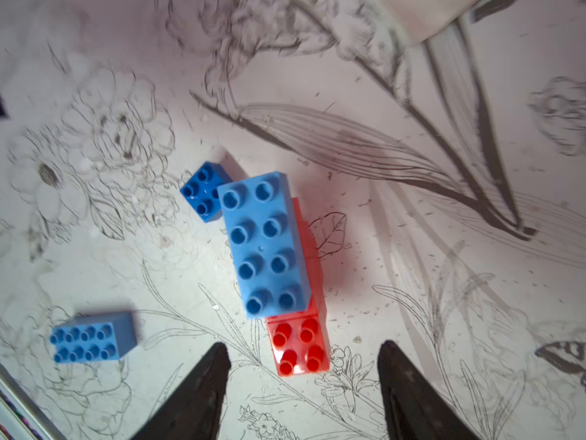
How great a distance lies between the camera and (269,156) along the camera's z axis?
195mm

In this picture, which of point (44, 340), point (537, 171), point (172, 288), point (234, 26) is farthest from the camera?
point (44, 340)

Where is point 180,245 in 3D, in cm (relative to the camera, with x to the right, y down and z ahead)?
(-9.7, 2.0, 21.8)

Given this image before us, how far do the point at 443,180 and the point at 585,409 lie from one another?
0.184 meters

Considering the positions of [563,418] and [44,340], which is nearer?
[563,418]

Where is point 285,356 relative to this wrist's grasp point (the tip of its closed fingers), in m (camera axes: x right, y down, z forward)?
(-0.008, 0.024, 0.047)

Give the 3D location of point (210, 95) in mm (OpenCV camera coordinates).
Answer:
(-66, -93, 199)

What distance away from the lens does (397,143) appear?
17.6 cm

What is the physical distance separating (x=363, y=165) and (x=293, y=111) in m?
0.066

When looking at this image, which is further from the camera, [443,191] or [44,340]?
[44,340]

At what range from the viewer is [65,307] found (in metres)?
0.248

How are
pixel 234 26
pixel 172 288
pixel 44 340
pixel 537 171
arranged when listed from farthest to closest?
pixel 44 340 → pixel 172 288 → pixel 234 26 → pixel 537 171

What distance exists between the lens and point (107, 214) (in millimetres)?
228

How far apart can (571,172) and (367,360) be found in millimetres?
190

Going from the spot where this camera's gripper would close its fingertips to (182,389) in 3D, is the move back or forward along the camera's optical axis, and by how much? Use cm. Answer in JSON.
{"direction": "back", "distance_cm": 2.3}

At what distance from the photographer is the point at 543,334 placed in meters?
0.171

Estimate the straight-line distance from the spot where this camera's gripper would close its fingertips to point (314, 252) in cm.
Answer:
10.2

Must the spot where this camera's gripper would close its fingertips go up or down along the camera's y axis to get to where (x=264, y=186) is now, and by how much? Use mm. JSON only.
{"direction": "up", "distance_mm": 64}

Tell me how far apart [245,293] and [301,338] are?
0.044 meters

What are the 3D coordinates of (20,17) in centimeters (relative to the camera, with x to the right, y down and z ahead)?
(-24.0, -16.7, 22.4)

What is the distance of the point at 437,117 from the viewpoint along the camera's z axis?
0.555 ft

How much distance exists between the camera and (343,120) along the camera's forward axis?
0.595ft

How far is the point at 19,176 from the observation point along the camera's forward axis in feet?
0.793

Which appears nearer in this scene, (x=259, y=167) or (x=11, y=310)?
(x=259, y=167)

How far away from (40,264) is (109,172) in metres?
0.117

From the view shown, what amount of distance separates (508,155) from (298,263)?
0.165 meters

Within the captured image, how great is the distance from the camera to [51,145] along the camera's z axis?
0.759ft
